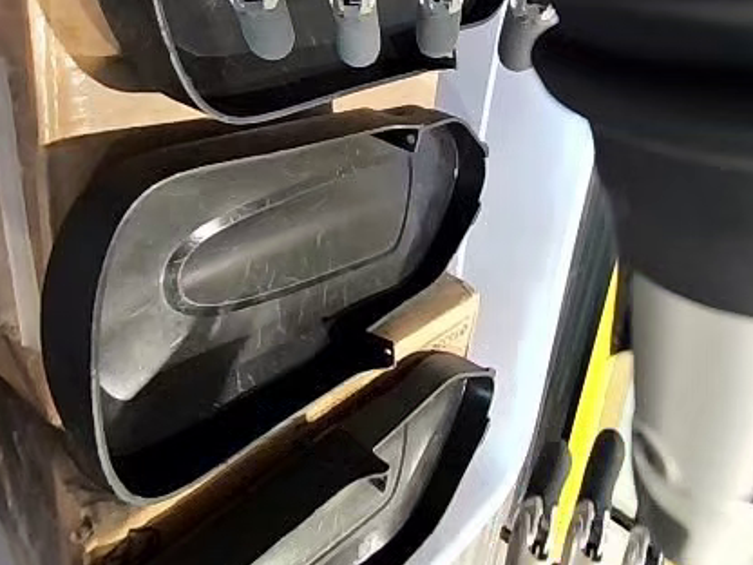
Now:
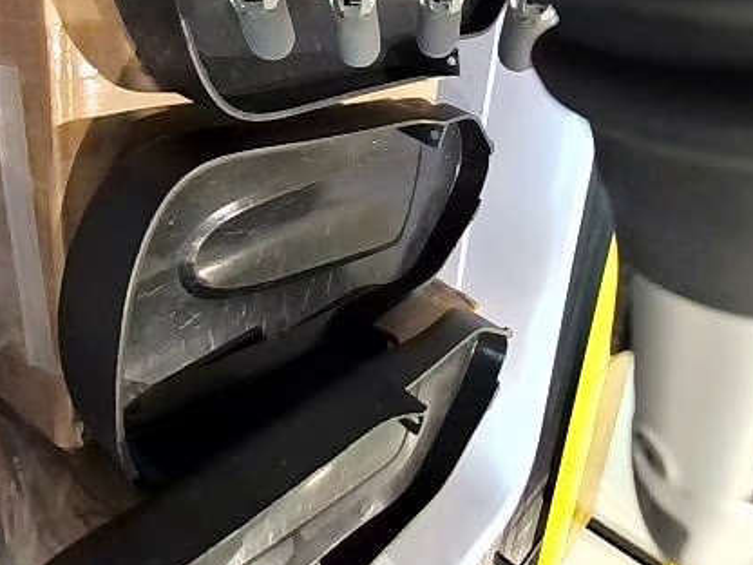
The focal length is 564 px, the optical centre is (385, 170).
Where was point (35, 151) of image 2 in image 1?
[23, 139]
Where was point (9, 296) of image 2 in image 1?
[3, 279]
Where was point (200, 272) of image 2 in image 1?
moved
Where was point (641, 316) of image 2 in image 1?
on the gripper
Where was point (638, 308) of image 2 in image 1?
on the gripper
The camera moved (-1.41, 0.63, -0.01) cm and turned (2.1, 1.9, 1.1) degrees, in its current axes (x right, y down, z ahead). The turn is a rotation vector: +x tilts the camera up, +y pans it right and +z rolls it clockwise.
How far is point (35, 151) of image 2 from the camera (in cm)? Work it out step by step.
In image 1: (23, 139)
Lens distortion: small
With the camera's turn undone = (23, 139) rotated by (-2.1, -1.9, -1.1) degrees = (-4, 167)
Shift in x = -4 − 35 = -39 px
Pixels from centre = -4 − 385 = -389 px
Depth = (focal length × move right − pixels from centre × move ahead) ÷ shift = (564 × (-1.41) − (-389) × (-0.01)) ÷ (-39) = (-795.24 − 3.89) ÷ (-39) = -799.13 ÷ (-39) = 20.5 cm
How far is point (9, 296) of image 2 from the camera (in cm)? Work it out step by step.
In image 1: (3, 279)
Lens distortion: small
With the camera's turn undone = (3, 279) rotated by (-2.1, -1.9, -1.1) degrees = (-26, 311)
Shift in x = -26 − 9 = -35 px
Pixels from centre = -26 − 385 = -411 px
Depth = (focal length × move right − pixels from centre × move ahead) ÷ shift = (564 × (-1.41) − (-411) × (-0.01)) ÷ (-35) = (-795.24 − 4.11) ÷ (-35) = -799.35 ÷ (-35) = 22.8 cm
